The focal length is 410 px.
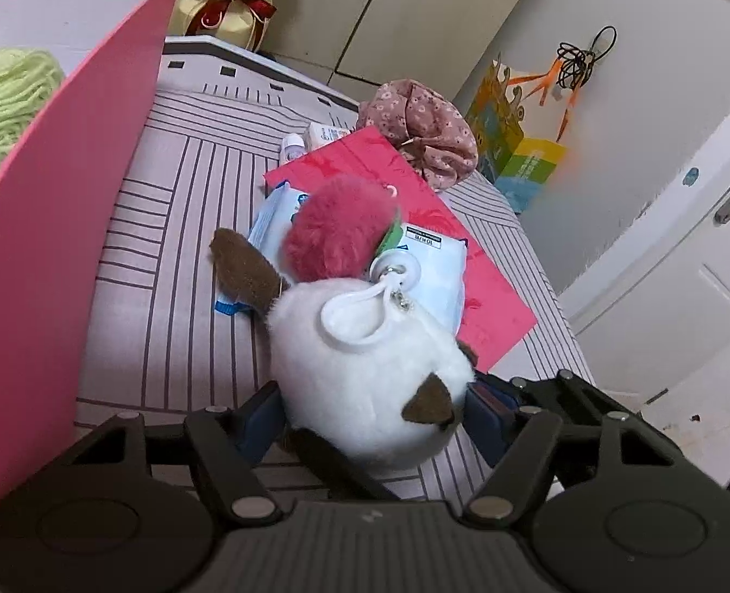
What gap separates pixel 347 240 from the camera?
151mm

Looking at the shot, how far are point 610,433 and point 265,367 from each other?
148 millimetres

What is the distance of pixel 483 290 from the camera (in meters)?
0.244

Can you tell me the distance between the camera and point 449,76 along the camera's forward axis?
963 mm

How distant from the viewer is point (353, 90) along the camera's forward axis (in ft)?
3.117

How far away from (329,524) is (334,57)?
1016mm

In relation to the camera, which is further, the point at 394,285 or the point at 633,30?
the point at 633,30

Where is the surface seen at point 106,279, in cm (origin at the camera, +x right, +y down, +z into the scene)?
(-12.6, -0.8, 16.8)

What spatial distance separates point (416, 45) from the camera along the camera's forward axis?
87.4 centimetres

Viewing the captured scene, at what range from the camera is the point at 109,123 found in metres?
0.128

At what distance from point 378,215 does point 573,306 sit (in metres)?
0.679

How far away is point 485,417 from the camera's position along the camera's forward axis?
0.120 meters

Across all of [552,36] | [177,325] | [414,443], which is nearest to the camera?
[414,443]

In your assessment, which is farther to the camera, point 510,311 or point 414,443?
point 510,311

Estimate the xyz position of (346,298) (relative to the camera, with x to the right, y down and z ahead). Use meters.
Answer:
(-0.006, 0.001, 0.139)

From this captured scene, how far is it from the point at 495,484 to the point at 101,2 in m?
0.319

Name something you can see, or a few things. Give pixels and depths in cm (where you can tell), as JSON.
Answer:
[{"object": "white plush toy", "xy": [365, 373], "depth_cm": 13.2}, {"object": "pink box", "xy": [56, 221], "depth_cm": 8.6}, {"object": "striped table", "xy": [175, 265], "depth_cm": 19.4}, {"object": "red sheet", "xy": [420, 216]}]

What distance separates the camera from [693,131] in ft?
1.440
